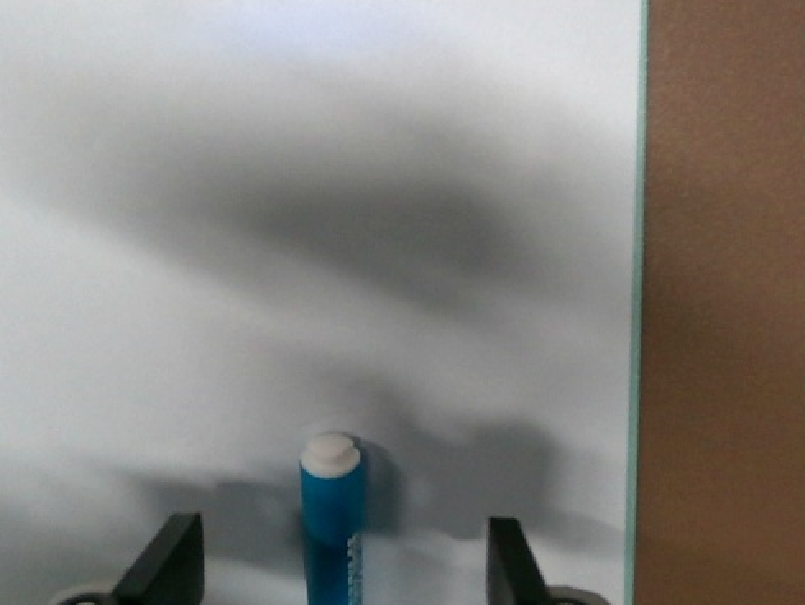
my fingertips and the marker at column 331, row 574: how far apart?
0.9 cm
